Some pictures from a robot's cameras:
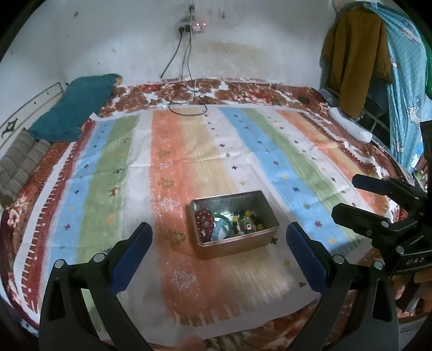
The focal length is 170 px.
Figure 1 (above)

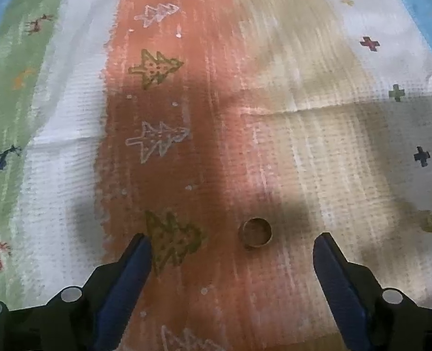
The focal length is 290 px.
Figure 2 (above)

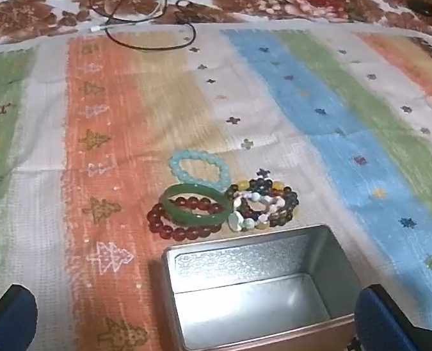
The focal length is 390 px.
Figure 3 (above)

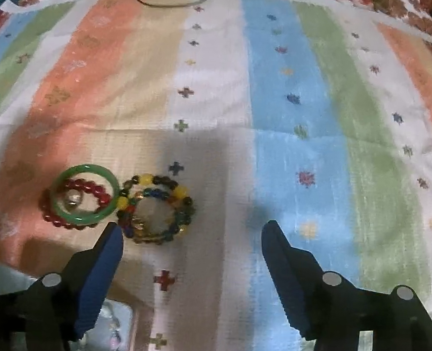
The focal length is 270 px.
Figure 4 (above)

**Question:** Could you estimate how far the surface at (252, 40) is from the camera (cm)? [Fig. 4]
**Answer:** Its depth is about 39.0 cm.

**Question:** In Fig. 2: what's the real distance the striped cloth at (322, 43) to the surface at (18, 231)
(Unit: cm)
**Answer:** Roughly 28.0 cm in a straight line.

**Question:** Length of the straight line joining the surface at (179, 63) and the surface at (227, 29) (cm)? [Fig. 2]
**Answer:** Approximately 5.4 cm.

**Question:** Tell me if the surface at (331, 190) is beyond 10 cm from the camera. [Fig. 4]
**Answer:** Yes.

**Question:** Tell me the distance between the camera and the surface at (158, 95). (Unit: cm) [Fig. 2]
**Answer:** Approximately 20.2 cm.

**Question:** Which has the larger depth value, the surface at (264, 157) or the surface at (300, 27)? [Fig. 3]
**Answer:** Probably the surface at (300, 27).

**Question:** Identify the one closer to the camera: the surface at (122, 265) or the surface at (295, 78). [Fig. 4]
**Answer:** the surface at (122, 265)

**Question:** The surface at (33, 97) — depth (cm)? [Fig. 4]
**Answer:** It's 31.4 cm away.

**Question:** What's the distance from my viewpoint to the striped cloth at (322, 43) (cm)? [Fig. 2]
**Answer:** Looks like 21.6 cm.

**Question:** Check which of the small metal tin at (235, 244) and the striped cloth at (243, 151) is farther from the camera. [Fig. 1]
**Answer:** The farther one is the striped cloth.

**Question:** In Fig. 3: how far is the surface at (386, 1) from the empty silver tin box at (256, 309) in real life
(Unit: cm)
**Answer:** About 106.1 cm.

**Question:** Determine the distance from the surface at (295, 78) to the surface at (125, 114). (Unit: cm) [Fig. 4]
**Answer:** About 23.9 cm, straight-line.

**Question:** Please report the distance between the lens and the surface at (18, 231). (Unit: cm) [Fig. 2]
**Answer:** The surface at (18, 231) sits about 17.1 cm away.

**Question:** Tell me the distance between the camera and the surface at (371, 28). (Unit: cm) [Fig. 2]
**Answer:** Its depth is about 22.0 cm.

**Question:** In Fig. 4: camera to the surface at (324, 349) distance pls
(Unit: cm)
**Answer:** Around 4.9 cm.

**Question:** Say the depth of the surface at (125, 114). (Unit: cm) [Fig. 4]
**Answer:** Around 30.8 cm.

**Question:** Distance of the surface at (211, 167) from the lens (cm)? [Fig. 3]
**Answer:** About 46.6 cm.

